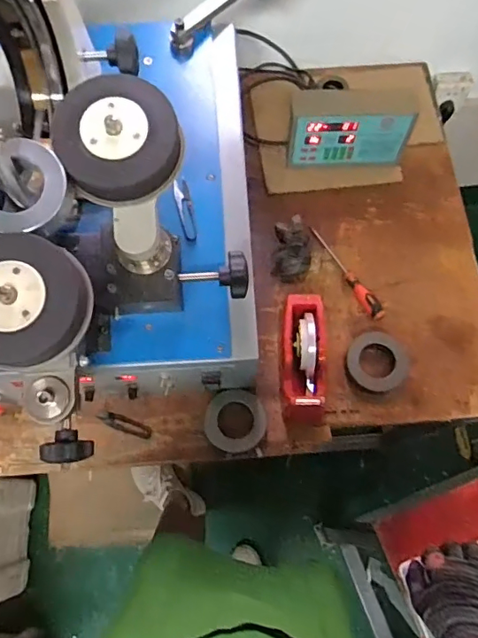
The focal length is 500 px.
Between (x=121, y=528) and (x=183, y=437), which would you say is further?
(x=121, y=528)

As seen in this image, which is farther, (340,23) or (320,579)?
(340,23)

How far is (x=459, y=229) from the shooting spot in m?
0.969

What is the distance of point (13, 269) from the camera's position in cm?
50.1

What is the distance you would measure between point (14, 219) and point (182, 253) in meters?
0.261

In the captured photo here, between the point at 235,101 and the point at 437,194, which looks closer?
the point at 235,101

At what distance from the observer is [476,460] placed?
1406 mm

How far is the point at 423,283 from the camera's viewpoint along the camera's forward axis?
0.944 m

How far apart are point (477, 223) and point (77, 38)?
57.77 inches

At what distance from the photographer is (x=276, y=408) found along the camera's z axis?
0.880 meters

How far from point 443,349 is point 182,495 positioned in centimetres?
76.5

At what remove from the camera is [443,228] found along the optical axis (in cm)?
97.2

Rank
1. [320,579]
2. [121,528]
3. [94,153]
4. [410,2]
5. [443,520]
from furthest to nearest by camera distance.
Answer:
[121,528]
[410,2]
[320,579]
[443,520]
[94,153]

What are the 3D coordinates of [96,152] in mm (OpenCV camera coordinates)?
(-151, -176, 536)

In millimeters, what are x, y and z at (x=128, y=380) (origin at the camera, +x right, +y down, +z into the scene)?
(-169, 94, 773)

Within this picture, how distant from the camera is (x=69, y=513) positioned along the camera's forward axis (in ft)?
4.482

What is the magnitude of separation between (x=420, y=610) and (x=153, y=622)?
0.323 meters

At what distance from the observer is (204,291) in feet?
2.359

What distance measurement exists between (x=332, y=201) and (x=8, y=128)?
59.6 centimetres

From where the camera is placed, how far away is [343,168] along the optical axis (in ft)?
3.330

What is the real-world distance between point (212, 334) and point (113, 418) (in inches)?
11.14

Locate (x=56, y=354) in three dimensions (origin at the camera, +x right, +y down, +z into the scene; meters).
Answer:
(-0.186, 0.036, 0.513)

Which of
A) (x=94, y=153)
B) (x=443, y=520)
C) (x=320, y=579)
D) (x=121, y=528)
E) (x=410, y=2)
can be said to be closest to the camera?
(x=94, y=153)
